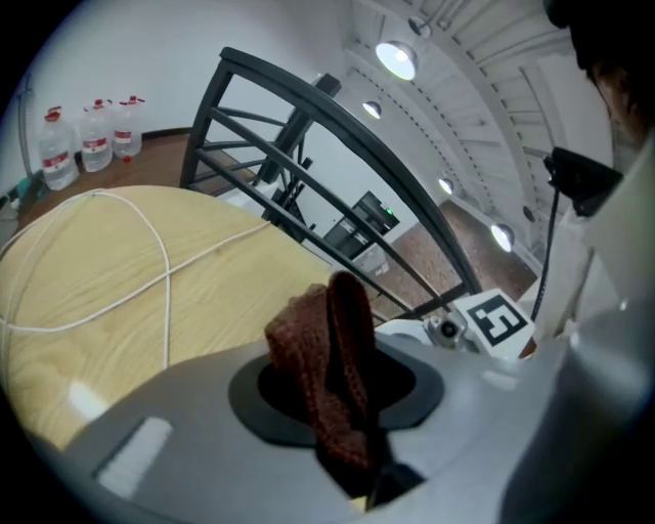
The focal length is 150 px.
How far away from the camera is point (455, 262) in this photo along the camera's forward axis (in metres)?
0.522

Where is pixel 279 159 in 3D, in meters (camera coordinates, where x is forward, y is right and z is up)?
(0.428, -0.148, 0.303)

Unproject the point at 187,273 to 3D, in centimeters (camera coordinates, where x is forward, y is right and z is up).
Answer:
(14.1, -15.9, -2.1)

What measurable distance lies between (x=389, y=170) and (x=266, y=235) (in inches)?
14.81

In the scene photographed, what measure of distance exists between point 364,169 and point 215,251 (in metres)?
4.284

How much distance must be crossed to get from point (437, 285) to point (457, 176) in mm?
3272

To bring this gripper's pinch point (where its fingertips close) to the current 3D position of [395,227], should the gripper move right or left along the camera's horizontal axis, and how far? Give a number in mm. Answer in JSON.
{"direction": "right", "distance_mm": 2155}

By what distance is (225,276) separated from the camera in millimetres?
172

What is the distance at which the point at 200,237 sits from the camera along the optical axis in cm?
17.2

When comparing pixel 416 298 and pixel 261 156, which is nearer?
pixel 261 156

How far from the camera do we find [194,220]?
17.8cm

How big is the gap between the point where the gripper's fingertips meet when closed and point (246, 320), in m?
0.116

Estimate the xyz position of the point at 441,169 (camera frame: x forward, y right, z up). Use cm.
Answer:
(352.9, 332.7, 251.0)

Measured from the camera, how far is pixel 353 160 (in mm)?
3526

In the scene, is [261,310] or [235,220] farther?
[235,220]

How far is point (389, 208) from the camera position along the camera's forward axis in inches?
167.74

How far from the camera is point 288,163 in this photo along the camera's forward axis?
0.432 meters

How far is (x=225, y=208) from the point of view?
0.746 feet

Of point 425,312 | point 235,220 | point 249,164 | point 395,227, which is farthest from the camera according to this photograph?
point 395,227

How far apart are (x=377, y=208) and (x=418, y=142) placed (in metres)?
2.223

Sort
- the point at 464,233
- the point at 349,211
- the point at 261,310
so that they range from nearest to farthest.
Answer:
1. the point at 261,310
2. the point at 349,211
3. the point at 464,233

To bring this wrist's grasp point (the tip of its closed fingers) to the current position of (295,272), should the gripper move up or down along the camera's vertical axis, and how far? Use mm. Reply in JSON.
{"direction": "up", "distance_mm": 25}

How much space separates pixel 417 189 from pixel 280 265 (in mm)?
432

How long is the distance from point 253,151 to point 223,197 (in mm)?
1482

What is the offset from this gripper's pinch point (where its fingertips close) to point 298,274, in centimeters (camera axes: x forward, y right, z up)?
(14.7, -5.7, 2.1)

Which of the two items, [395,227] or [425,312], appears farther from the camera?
[395,227]

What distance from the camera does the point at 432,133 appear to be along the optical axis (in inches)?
111.34
